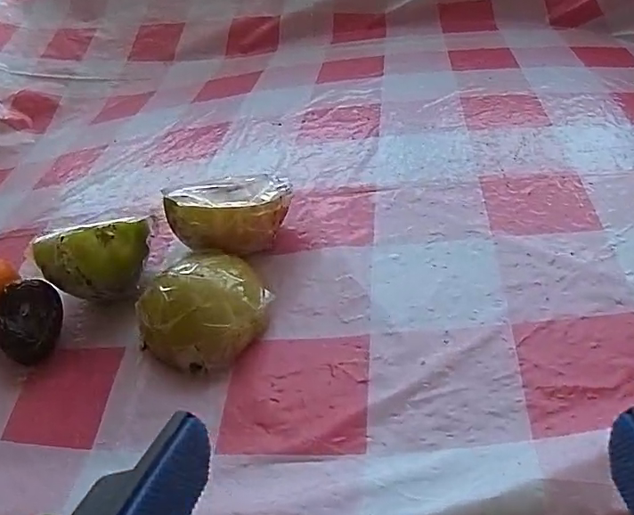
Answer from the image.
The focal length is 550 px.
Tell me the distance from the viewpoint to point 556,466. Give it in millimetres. 155 mm.
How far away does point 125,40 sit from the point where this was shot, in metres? I'd say 0.569 m.
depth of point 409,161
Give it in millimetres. That's 319 mm.
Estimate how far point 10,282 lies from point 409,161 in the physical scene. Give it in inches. Around 9.3 in, point to point.
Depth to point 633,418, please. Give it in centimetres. I'd estimate 9.2 cm.
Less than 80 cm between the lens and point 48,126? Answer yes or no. Yes.
